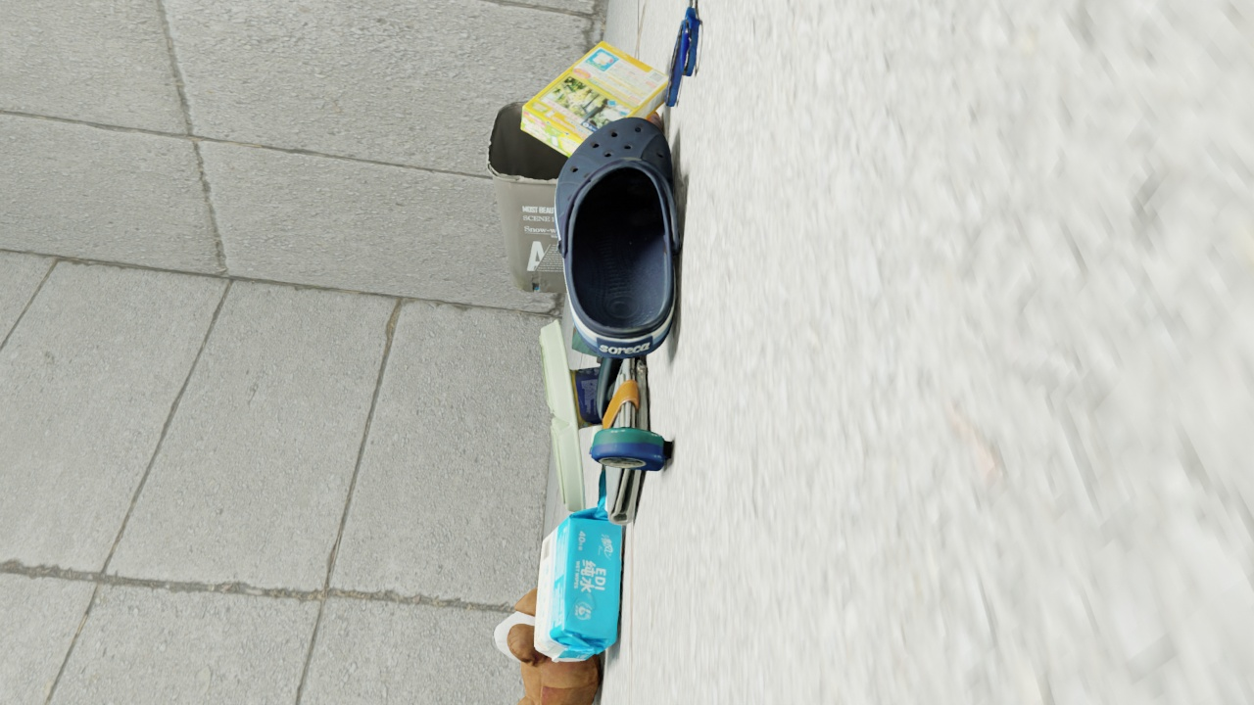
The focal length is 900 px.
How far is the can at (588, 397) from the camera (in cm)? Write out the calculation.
Opposite edges: (584, 368), (592, 425)
True span ≈ 6.9 cm
Span in pixels = √((592 − 584)² + (425 − 368)²) = 58 px
Depth = focal length × true span / span in pixels = 900 × 6.9 / 58 = 107.1 cm
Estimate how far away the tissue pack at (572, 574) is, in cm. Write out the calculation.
Opposite edges: (586, 509), (573, 661)
True span ≈ 14.6 cm
Span in pixels = √((586 − 573)² + (661 − 509)²) = 153 px
Depth = focal length × true span / span in pixels = 900 × 14.6 / 153 = 85.9 cm
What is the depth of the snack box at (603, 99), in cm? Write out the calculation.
Opposite edges: (543, 143), (642, 62)
True span ≈ 12.6 cm
Span in pixels = √((642 − 543)² + (143 − 62)²) = 128 px
Depth = focal length × true span / span in pixels = 900 × 12.6 / 128 = 88.6 cm
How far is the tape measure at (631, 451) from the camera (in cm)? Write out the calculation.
Opposite edges: (591, 443), (672, 453)
True span ≈ 5.9 cm
Span in pixels = √((672 − 591)² + (453 − 443)²) = 82 px
Depth = focal length × true span / span in pixels = 900 × 5.9 / 82 = 64.8 cm
